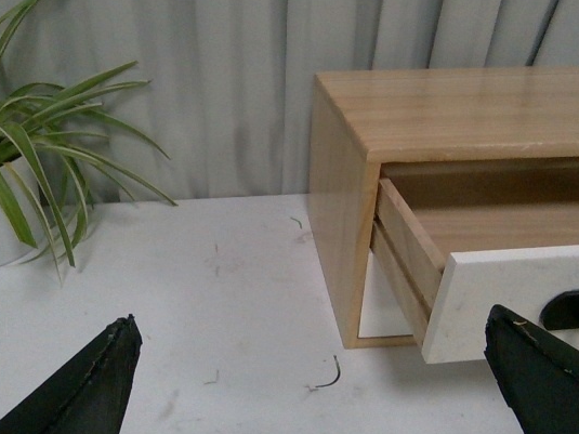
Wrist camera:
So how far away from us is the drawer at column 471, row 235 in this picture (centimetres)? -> 35.3
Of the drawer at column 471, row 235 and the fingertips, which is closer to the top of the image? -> the drawer at column 471, row 235
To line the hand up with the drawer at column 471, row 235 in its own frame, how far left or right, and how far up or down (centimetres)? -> 16.4 to the right, 11.8 down
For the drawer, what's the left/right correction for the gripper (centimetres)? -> 16.4 to the right
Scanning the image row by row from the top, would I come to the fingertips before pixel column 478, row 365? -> yes
